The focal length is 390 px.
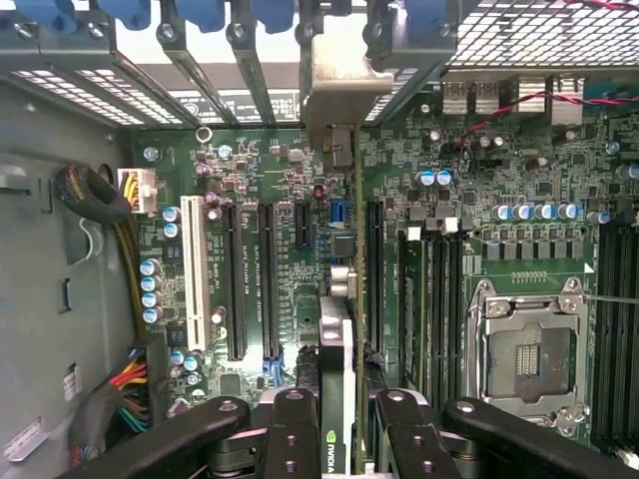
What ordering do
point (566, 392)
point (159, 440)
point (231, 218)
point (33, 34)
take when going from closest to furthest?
point (159, 440) < point (33, 34) < point (231, 218) < point (566, 392)

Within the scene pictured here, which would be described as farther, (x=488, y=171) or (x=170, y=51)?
(x=488, y=171)

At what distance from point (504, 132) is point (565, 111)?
34mm

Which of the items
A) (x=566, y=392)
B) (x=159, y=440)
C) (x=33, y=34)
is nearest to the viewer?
(x=159, y=440)

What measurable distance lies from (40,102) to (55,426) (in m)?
0.131

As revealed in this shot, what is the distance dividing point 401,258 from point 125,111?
0.533 ft

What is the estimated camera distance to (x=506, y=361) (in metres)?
0.239

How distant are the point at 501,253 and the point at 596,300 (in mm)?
71

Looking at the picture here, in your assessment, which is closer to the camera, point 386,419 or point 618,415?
point 386,419

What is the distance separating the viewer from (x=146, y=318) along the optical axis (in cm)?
22.1

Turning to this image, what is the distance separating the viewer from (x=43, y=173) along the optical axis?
0.513ft

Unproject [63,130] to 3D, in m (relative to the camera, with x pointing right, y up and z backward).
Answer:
(-0.110, 0.049, -0.168)

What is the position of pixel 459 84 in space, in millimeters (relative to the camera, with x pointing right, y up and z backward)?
(75, 85, -209)

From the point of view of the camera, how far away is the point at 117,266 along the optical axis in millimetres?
214

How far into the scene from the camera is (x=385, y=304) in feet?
0.767

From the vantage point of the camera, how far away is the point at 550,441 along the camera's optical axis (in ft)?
0.275

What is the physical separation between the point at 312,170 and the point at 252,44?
0.112 metres

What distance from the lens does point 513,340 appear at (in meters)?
0.238

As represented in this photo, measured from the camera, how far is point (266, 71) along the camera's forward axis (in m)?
0.138

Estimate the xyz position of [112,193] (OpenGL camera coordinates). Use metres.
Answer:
(-0.100, 0.025, -0.190)

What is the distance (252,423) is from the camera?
0.099 meters

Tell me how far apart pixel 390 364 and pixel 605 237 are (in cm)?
15.2

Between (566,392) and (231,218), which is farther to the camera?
(566,392)
